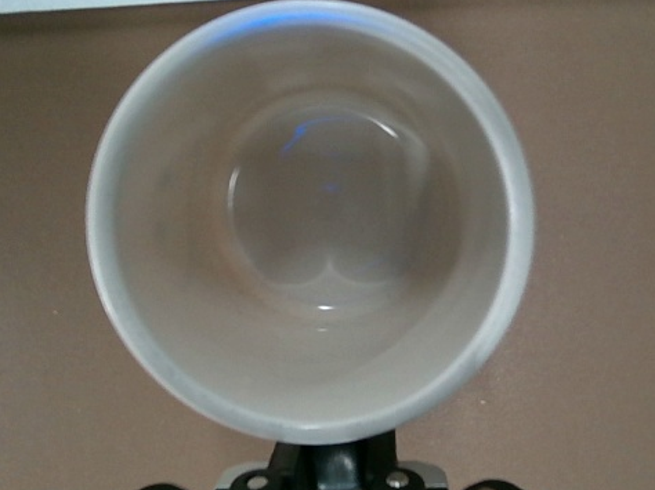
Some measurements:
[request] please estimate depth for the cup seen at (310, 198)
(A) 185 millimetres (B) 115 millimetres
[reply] A
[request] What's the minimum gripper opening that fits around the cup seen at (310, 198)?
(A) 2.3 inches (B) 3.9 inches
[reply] B
